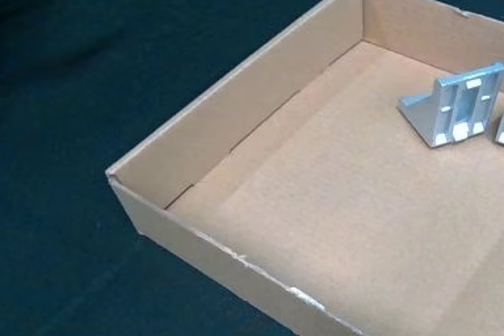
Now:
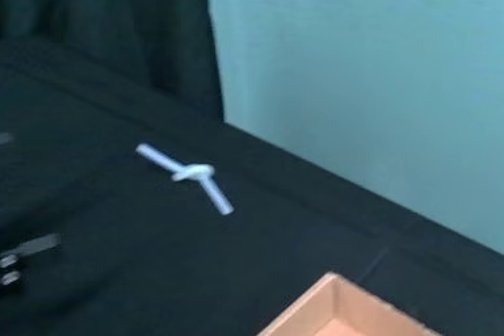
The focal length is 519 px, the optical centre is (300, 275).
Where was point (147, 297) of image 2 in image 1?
[165, 41]
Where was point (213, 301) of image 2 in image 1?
[234, 39]
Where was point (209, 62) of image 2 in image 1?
out of view
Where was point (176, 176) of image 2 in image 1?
out of view
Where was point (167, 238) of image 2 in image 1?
out of view
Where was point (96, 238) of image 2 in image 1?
[104, 0]
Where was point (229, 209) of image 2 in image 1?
out of view
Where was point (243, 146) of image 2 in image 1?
out of view
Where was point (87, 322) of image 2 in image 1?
[106, 66]
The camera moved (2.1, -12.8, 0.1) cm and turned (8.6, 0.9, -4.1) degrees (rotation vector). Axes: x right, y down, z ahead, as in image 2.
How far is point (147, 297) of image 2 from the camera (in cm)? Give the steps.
In image 1: (165, 41)
Lens distortion: small
With the camera's turn undone = (165, 41) rotated by (-8.6, -0.9, 4.1) degrees = (177, 120)
Parallax in y = 120 - 297 = -177 px
Pixels from centre = 120 - 275 = -155 px
Depth = (focal length * move down - pixels from centre * move ahead) / parallax = (519 * (-12.8) - (-155) * 0.1) / (-177) = (-6643.2 - (-15.5)) / (-177) = -6627.7 / (-177) = 37.4 cm
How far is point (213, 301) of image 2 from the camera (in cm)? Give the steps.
In image 1: (234, 39)
Lens distortion: small
With the camera's turn undone = (234, 39) rotated by (-8.6, -0.9, 4.1) degrees = (243, 123)
Parallax in y = 123 - 301 = -178 px
Pixels from centre = 123 - 275 = -152 px
Depth = (focal length * move down - pixels from centre * move ahead) / parallax = (519 * (-12.8) - (-152) * 0.1) / (-178) = (-6643.2 - (-15.2)) / (-178) = -6628 / (-178) = 37.2 cm
